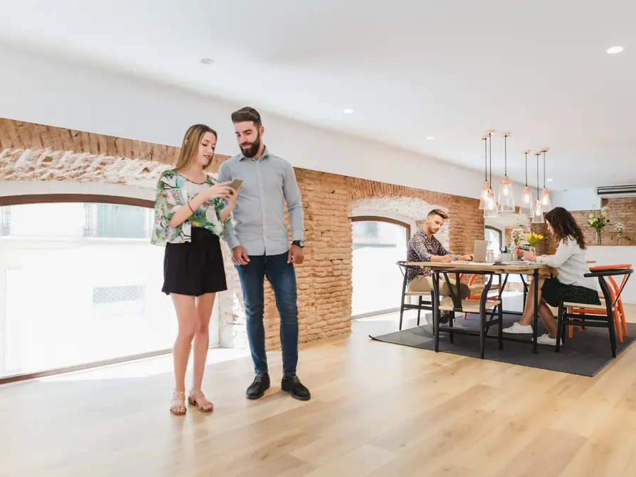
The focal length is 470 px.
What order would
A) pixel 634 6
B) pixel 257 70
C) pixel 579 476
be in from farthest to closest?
pixel 257 70
pixel 634 6
pixel 579 476

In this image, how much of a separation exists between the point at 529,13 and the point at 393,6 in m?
0.74

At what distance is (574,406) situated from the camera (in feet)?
8.79

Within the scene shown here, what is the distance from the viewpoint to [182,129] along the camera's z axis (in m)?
3.81

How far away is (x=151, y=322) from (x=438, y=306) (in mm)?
2642

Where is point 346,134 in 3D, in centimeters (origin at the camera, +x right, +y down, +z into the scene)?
(32, -117, 529)

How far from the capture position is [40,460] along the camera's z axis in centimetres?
204

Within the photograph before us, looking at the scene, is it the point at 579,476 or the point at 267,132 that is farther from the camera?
the point at 267,132

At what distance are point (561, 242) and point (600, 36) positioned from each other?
176cm

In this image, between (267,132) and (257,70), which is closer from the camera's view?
(257,70)

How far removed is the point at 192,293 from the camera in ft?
8.03

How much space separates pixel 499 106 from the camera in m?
4.29

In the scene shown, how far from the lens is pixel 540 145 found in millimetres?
5868

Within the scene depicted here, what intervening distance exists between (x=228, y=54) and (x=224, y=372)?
2215 mm

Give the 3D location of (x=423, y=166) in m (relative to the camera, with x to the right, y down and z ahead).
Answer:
(1.49, -1.01, 6.69)

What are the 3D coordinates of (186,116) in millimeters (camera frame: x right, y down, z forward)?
(-1061, -987, 3837)

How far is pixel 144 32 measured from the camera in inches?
108

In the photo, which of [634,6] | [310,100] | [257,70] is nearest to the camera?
[634,6]

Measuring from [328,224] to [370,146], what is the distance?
1282mm

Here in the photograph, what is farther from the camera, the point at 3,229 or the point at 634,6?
the point at 3,229

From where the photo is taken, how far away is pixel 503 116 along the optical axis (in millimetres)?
4626

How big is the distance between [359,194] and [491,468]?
154 inches

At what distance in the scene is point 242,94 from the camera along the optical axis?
3912 mm
